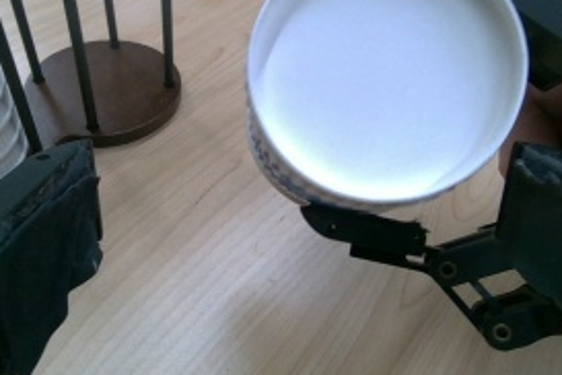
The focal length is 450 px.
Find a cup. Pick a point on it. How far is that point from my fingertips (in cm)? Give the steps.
Where the fingertips would meet: at (291, 182), depth ≈ 11.4 cm
Cup: at (388, 58), depth ≈ 9.9 cm
Ahead = object depth − fingertip depth = 9.9 − 11.4 = -1.5 cm
Right of the fingertips ≈ 2.0 cm
Down from the fingertips ≈ -2.8 cm
Total distance = √(ahead² + right² + down²) = √((-1.5)² + 2.0² + (-2.8)²) = 3.8 cm
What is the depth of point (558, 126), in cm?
17.6
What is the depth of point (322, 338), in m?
0.218
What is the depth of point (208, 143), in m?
0.304
